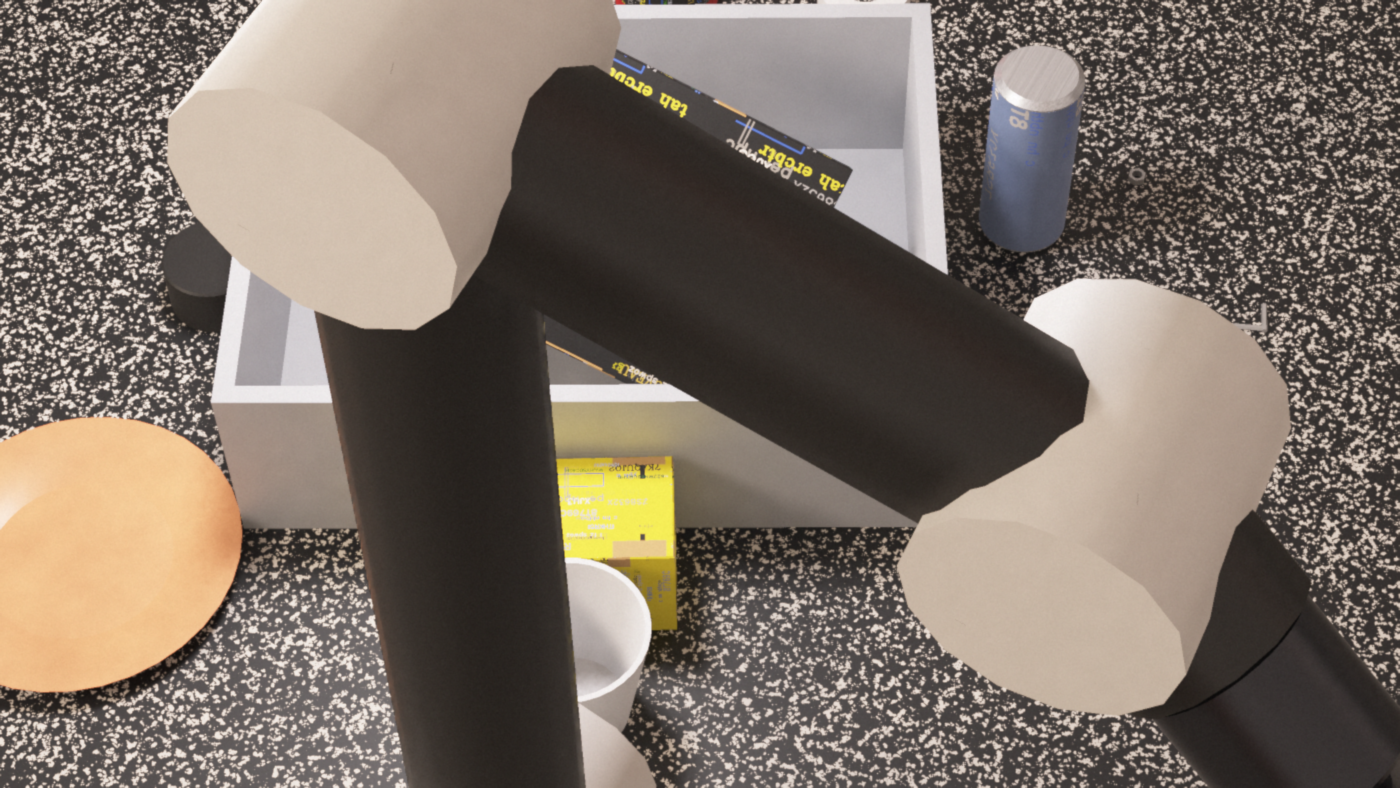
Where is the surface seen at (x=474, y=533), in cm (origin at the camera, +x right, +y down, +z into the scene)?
(-8.5, 5.2, 100.5)

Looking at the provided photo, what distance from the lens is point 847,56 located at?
1635mm

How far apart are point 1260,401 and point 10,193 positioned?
0.996 metres

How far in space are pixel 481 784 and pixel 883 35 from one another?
0.638 m

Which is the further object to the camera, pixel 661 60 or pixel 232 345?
pixel 661 60

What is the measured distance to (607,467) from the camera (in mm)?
1467

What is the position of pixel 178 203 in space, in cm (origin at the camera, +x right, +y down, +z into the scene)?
(-32.8, -12.0, 168.5)

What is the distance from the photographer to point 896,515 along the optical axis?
4.986 ft

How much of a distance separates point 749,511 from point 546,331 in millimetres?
155

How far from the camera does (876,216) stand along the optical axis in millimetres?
1667

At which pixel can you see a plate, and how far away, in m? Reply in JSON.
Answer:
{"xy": [107, 550], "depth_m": 1.521}

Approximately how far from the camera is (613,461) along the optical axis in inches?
57.85

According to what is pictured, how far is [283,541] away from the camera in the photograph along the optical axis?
1528 mm

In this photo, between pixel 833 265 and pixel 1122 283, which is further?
pixel 1122 283

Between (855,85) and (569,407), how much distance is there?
1.104 ft

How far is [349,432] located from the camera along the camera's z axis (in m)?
0.976

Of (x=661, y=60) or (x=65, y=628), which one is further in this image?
(x=661, y=60)

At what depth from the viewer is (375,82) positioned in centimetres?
80.6
